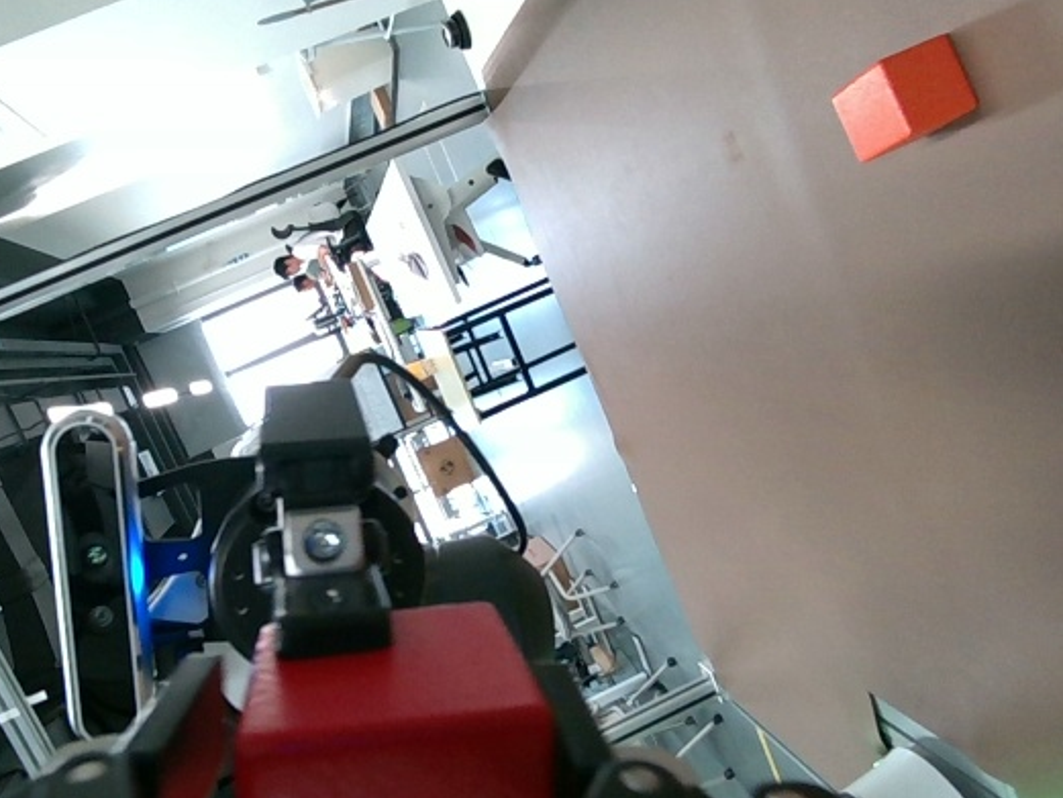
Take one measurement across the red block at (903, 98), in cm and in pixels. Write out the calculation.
Real size ≈ 5.2 cm
Opposite edges: (886, 57), (920, 136)
Size in the image = √((920 - 886)² + (136 - 57)²) = 86 px
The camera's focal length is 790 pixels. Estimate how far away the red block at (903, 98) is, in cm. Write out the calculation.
Depth = focal length × real size / size in the image = 790 × 5.2 / 86 = 47.8 cm
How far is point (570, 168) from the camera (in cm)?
112.1
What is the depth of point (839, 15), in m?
0.542
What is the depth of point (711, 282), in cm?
87.2
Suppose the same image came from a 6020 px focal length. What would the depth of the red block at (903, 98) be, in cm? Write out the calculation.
Depth = focal length × real size / size in the image = 6020 × 5.2 / 86 = 364.0 cm
